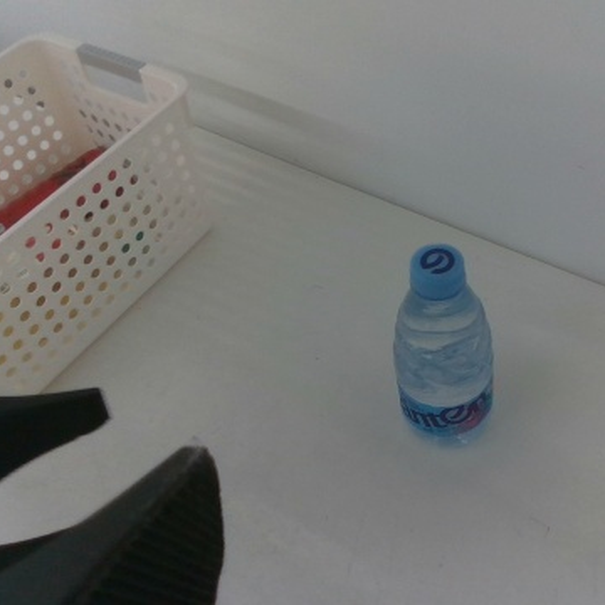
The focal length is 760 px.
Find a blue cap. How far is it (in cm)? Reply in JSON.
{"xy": [437, 268], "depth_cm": 43.0}
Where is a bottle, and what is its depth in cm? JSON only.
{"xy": [441, 325], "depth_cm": 45.0}
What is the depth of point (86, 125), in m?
0.699
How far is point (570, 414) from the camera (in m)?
0.546
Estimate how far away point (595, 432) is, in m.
0.536
